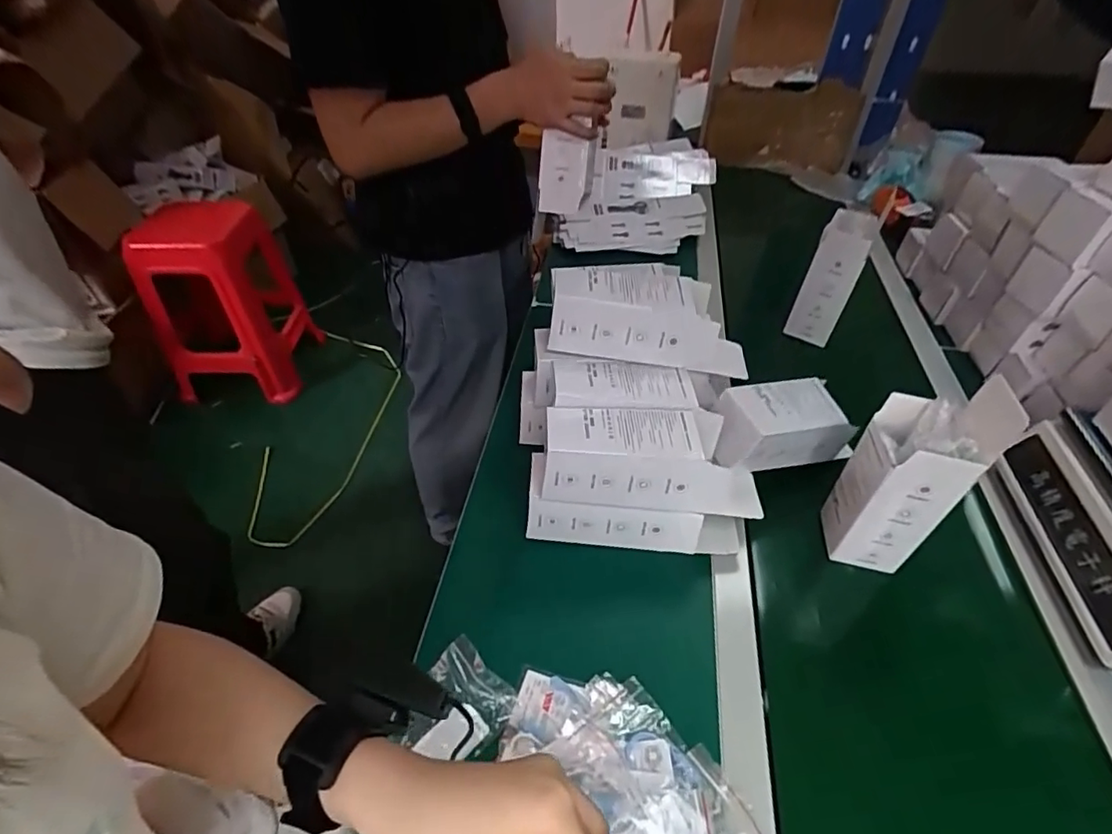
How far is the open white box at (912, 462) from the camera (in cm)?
57.9
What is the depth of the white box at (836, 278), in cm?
87.6
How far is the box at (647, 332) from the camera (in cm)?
65.5
